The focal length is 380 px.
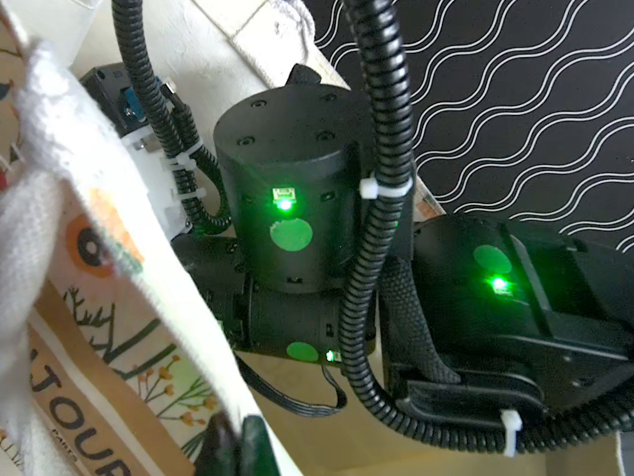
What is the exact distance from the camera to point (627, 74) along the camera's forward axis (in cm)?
43.3

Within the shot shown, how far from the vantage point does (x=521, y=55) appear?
1.457 feet

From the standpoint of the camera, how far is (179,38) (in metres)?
0.184

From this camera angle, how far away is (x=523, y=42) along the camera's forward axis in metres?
0.437

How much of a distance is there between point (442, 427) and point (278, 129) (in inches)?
4.93

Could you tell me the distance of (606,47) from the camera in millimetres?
425

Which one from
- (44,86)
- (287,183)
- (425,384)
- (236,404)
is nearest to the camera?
(44,86)

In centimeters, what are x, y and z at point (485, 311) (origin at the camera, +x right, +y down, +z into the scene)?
(6.2, 2.6, 16.5)

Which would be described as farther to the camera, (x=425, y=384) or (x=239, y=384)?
(x=425, y=384)

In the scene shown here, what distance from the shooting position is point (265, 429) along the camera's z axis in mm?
87

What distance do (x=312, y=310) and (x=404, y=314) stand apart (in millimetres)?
39

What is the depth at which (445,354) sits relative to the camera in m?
0.165

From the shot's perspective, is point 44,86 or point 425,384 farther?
point 425,384

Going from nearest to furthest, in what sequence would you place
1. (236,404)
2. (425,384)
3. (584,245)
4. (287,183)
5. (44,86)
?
(44,86)
(236,404)
(287,183)
(425,384)
(584,245)

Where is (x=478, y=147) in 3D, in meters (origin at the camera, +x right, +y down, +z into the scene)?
(0.185, -0.102, 0.500)

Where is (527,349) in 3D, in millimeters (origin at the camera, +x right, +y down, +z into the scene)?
(75, 38, 161)

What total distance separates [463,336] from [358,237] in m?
0.055

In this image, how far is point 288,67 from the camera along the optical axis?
196 mm

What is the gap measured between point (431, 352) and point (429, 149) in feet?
1.293

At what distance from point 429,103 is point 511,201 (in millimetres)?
151

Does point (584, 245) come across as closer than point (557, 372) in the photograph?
No

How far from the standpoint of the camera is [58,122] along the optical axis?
6.6 centimetres

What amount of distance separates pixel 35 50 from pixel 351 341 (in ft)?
0.433
